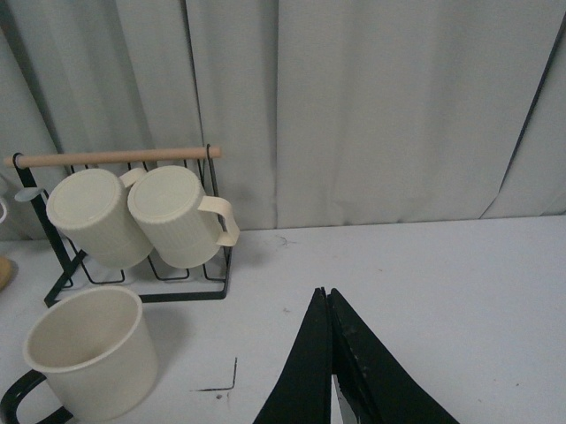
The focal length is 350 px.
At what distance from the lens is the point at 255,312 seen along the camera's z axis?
16.81 inches

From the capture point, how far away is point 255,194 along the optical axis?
1.720 ft

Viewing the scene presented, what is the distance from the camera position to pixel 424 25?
0.396 meters

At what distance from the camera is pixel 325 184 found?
520 mm

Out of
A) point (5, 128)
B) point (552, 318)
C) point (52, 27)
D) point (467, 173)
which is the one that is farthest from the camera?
point (467, 173)

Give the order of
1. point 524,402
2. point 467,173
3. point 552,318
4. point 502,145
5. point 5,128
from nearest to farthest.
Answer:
point 524,402 < point 552,318 < point 5,128 < point 502,145 < point 467,173

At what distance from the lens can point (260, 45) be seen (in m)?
0.400

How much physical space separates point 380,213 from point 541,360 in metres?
0.280

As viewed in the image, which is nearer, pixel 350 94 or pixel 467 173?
pixel 350 94

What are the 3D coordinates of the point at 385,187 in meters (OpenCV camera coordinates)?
(0.153, -0.043, 0.531)

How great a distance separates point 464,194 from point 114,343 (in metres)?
0.520

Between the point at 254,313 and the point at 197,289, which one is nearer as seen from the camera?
the point at 254,313

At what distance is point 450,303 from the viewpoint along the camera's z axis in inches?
16.94

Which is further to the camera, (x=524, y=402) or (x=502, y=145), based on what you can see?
(x=502, y=145)

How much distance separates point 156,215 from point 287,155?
0.207 metres

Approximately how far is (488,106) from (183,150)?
0.389 m

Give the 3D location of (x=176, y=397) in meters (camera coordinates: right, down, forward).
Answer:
(-0.103, 0.175, 0.337)

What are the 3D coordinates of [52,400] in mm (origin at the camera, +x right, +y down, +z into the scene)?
(-224, 179, 339)

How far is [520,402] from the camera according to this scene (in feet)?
1.061

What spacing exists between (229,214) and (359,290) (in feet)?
0.664

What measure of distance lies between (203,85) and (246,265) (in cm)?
24.5

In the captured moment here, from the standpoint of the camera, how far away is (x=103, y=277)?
47.7 cm

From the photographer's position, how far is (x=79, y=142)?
475 millimetres
